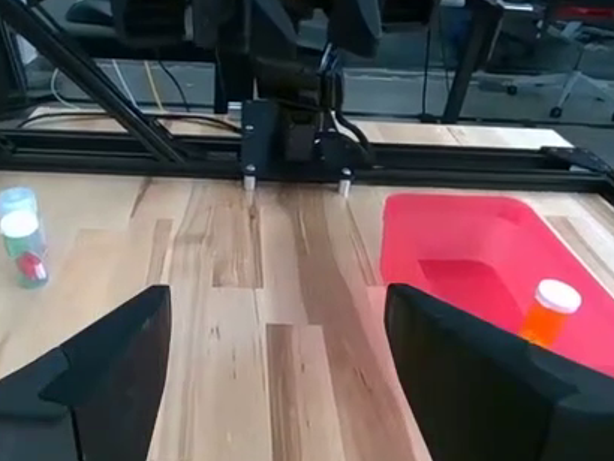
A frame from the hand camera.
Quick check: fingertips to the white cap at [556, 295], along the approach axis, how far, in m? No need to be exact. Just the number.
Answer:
0.19
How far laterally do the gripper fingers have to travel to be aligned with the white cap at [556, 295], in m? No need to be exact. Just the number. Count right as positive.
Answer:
0.20
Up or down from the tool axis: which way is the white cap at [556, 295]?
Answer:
down
